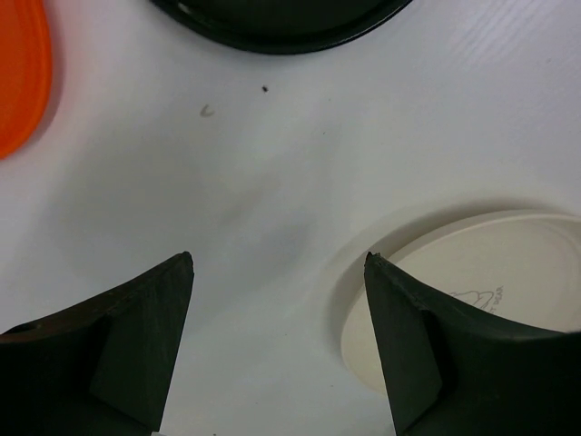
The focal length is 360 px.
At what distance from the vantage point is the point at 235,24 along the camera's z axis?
0.473 feet

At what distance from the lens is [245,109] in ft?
0.59

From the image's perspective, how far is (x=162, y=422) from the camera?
1.138ft

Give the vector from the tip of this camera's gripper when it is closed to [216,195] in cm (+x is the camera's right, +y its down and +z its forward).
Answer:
(-3.8, -3.2, 5.6)

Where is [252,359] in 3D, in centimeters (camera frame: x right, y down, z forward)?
(-3.4, 11.7, 29.4)

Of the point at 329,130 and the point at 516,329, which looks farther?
the point at 329,130

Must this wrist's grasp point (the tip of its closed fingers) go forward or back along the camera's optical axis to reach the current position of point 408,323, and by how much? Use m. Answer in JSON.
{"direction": "back", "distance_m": 0.054}

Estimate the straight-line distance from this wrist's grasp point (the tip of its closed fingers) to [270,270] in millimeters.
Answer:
91

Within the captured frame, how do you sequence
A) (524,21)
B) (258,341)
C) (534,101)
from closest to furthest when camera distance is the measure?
(524,21) → (534,101) → (258,341)

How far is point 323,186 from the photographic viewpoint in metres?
0.20

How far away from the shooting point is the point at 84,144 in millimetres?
185

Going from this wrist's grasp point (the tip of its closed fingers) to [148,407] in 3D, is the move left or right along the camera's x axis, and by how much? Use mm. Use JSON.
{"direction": "left", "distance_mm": 37}

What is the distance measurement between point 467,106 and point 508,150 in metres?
0.04

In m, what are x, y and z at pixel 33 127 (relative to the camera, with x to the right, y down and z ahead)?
(-0.124, -0.043, 0.168)

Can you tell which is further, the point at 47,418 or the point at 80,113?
the point at 80,113

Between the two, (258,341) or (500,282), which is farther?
(258,341)

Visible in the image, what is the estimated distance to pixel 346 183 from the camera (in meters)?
0.20

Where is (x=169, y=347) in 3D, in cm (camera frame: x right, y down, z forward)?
(-4.3, 4.5, 12.2)

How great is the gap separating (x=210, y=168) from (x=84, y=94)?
0.07 meters

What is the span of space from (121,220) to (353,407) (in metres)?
0.28

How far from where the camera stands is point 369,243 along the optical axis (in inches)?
9.03

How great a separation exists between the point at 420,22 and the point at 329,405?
324 millimetres

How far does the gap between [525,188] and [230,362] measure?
0.25 meters

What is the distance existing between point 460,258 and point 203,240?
0.17 meters

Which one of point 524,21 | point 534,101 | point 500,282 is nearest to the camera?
point 524,21

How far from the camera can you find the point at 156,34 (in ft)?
0.52

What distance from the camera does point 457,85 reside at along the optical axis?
0.17m
